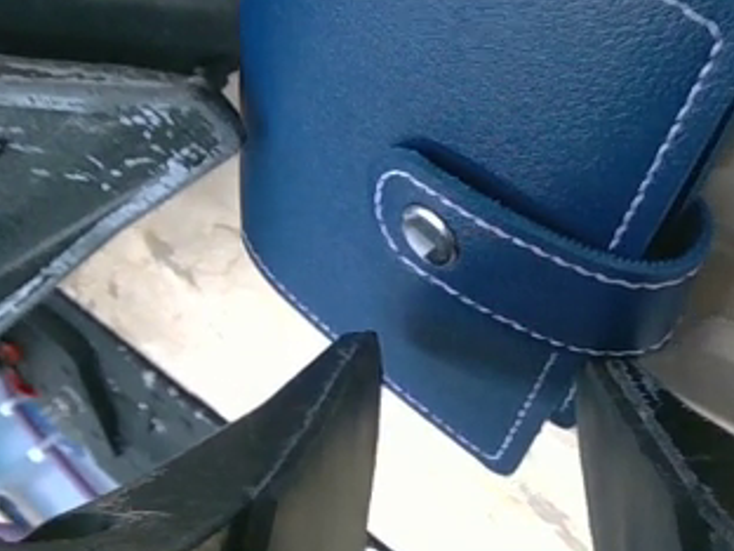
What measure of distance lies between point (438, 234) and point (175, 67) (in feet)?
0.230

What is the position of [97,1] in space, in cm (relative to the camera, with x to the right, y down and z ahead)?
(-4.5, -4.7, 16.2)

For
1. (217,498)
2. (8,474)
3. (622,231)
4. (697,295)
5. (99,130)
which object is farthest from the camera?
(8,474)

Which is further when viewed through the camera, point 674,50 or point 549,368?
point 549,368

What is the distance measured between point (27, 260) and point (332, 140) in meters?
0.062

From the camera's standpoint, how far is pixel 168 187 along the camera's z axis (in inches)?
6.13

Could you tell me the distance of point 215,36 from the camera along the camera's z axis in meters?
0.165

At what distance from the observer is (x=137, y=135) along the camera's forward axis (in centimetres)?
14.8

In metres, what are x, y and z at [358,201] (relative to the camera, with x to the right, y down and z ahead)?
(-0.001, -0.011, 0.140)

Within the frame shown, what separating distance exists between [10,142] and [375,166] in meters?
0.058

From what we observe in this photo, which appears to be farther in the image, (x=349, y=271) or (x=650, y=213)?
(x=349, y=271)

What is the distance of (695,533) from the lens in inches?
2.72

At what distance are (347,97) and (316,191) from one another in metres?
0.023

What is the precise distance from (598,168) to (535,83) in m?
0.012

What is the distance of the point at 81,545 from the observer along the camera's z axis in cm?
7.2

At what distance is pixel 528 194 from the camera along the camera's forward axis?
0.372ft

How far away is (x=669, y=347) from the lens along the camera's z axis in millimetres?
138

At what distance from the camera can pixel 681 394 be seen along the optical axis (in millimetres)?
141

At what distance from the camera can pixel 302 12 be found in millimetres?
125

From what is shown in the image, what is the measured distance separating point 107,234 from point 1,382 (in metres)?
0.402

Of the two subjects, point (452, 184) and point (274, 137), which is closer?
point (452, 184)

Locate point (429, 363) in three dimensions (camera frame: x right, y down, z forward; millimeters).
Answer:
(10, 14, 153)

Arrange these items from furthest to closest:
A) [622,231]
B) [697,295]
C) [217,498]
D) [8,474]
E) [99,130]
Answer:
[8,474]
[99,130]
[697,295]
[622,231]
[217,498]
